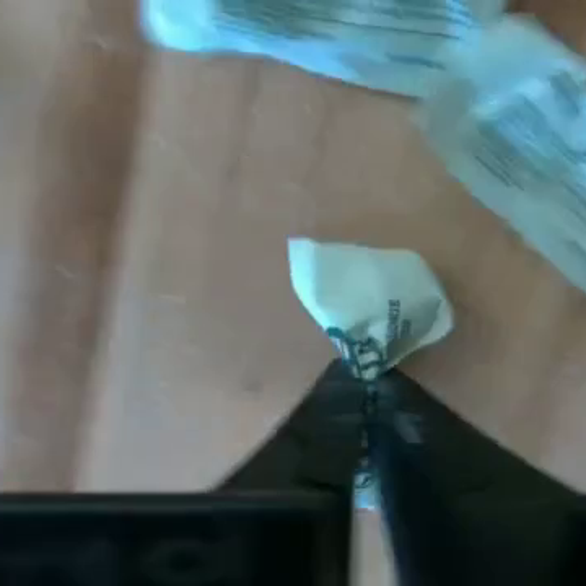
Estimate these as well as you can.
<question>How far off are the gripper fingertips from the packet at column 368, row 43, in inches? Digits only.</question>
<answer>2.6</answer>
